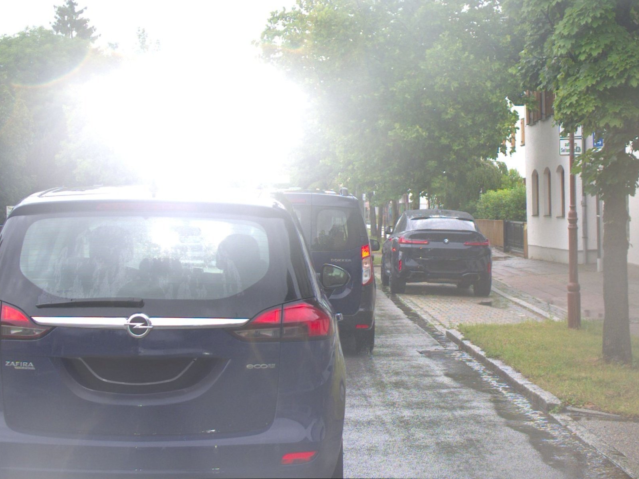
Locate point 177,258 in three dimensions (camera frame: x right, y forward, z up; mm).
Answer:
(-600, 5777, -79)

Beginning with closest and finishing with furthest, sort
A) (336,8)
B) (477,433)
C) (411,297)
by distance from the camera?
1. (477,433)
2. (411,297)
3. (336,8)

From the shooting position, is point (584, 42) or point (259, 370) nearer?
point (259, 370)

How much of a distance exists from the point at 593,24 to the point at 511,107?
25.8 metres

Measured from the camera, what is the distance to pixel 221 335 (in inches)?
226

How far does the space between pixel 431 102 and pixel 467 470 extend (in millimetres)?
30464

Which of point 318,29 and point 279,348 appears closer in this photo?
point 279,348

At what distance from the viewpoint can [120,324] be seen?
5.77 meters

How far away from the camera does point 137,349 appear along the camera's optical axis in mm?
5646

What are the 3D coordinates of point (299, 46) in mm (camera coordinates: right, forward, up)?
(-526, 36771, 5172)

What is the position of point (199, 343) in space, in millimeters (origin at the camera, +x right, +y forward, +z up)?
(-505, 5743, -436)

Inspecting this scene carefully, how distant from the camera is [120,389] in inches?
228

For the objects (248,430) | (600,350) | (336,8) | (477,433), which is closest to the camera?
(248,430)

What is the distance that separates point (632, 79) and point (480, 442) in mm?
3534

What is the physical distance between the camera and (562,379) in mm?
11869

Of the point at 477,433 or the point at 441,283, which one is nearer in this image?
the point at 477,433

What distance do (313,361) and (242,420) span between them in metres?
0.39

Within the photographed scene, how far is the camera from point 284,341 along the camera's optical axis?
19.3ft

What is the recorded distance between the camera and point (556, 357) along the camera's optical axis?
13371 millimetres

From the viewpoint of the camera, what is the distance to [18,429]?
18.8ft

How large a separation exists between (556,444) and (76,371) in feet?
14.6

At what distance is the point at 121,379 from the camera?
572 centimetres

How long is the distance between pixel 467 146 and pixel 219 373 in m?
31.6
